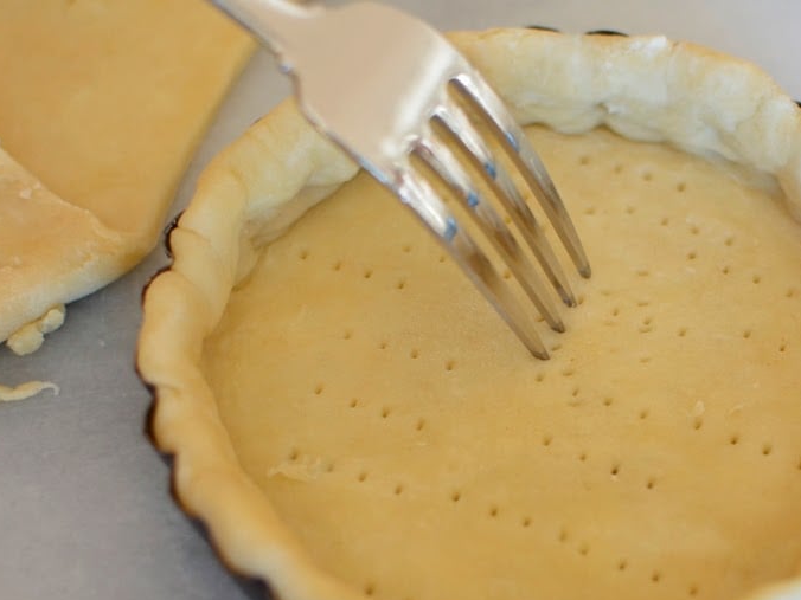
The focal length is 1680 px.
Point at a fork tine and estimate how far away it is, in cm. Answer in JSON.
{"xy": [525, 162], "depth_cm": 26.7}
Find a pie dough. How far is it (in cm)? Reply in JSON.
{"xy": [587, 444], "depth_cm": 27.2}
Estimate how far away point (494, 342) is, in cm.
28.4
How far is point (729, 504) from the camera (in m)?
0.265
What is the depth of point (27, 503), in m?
0.287
